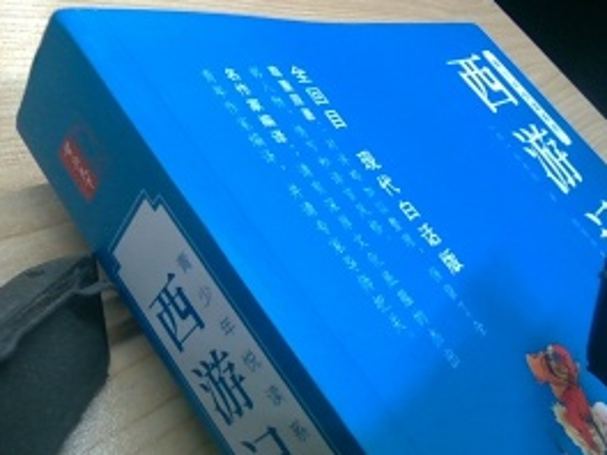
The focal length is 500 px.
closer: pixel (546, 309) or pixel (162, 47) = pixel (162, 47)
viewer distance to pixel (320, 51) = 4.7 inches
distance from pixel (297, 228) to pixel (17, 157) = 3.0 inches
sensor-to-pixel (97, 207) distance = 3.1 inches
